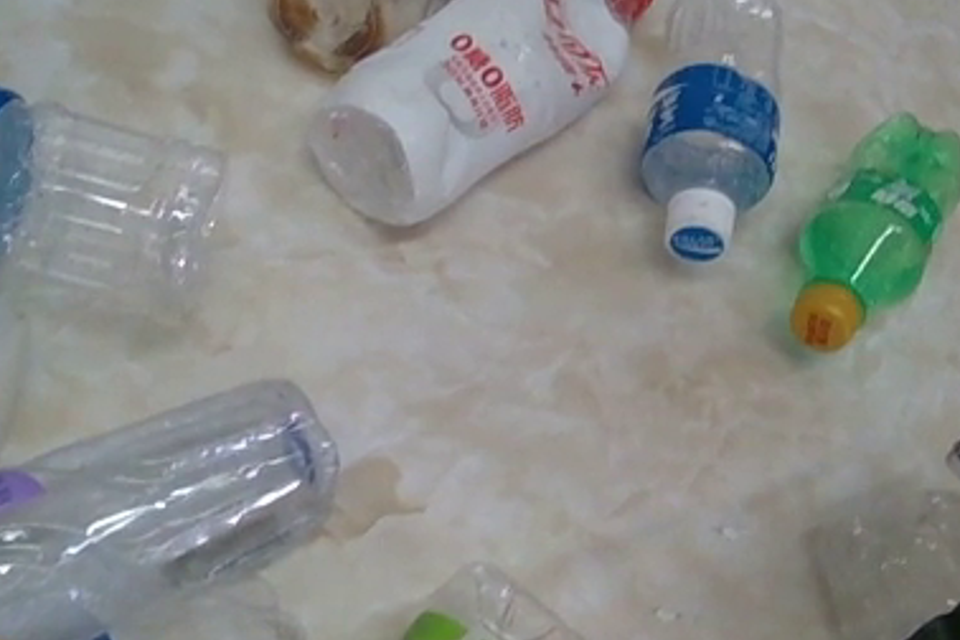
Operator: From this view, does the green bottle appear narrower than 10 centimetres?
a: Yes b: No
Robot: a
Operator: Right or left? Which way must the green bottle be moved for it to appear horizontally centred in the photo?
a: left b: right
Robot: a
